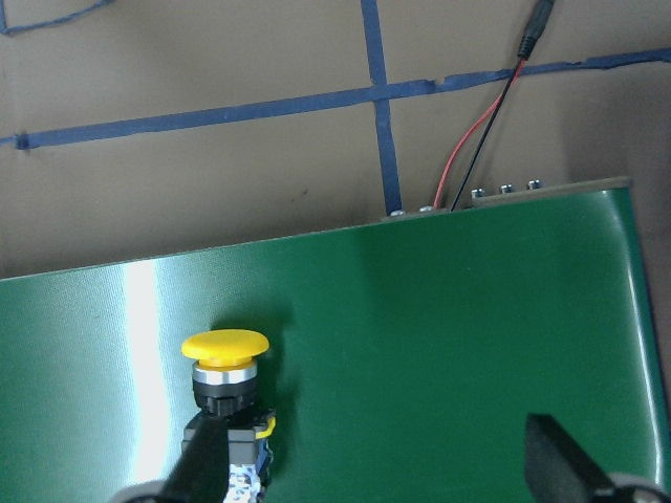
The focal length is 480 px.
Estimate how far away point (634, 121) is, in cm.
30.3
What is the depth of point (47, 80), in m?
0.319
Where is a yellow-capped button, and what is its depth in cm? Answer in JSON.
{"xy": [220, 350], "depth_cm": 22.9}
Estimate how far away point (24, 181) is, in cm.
31.8
